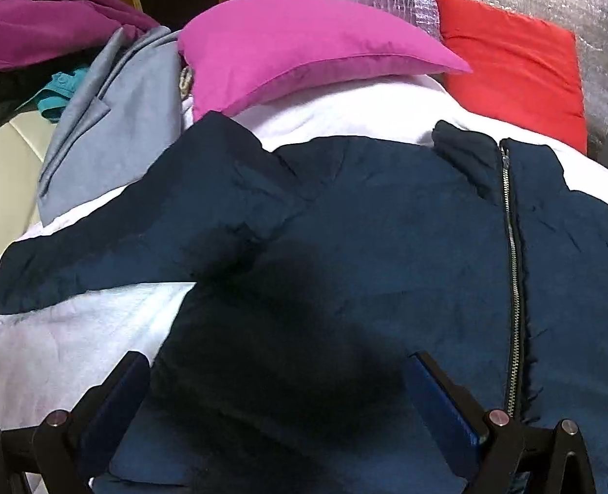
Determine whether point (161, 378) is positioned at a distance of less than 10 centimeters from the camera.

no

Would you say point (352, 91) or point (65, 237) is farther from the camera?

point (352, 91)

Is point (188, 280) located more distant from the camera compared to point (206, 462)?

yes

Kindly provide the distance between point (241, 380) and point (188, 280).

8.4 centimeters

Is it the case that point (426, 302) is closer to the camera than point (241, 380)?

no

Give an estimate of the distance between point (352, 91) and point (161, 378).

41.2 centimeters

